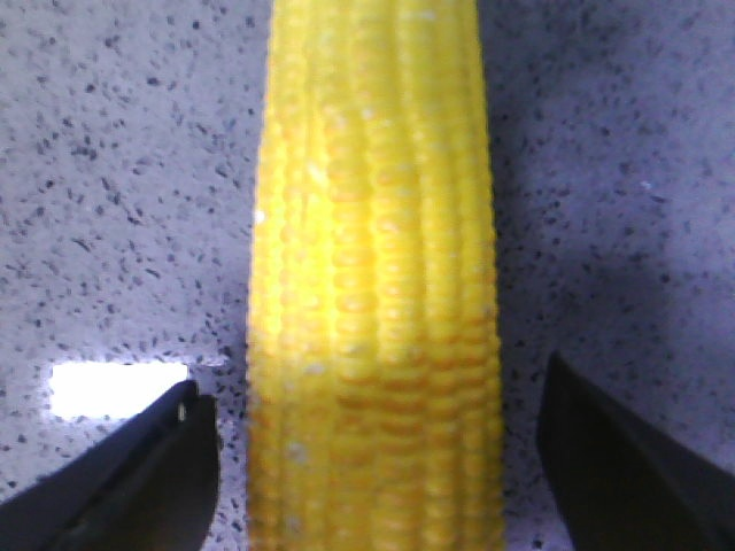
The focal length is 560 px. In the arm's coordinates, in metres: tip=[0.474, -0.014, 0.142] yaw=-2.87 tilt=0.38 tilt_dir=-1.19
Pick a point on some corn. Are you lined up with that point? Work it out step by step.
Corn: at (376, 424)
Where the gripper would land: (378, 417)
Error right in the image: about 0.000 m
Error up in the image: about 0.005 m
Image right, in the arm's axes = (cos(yaw), sin(yaw)) = (cos(-2.87), sin(-2.87)) = (-0.963, -0.268)
Image up, in the arm's axes = (-sin(yaw), cos(yaw)) = (0.268, -0.963)
Move = error right * image right + error up * image up = 0.000 * (-0.963, -0.268) + 0.005 * (0.268, -0.963) = (0.001, -0.005) m
Target = tip + move = (0.474, -0.014) + (0.001, -0.005) = (0.475, -0.019) m
Length of the move = sqrt(0.001^2 + (-0.005)^2) = 0.005 m
Lined up (within 0.02 m)? 0.005 < 0.02, so yes
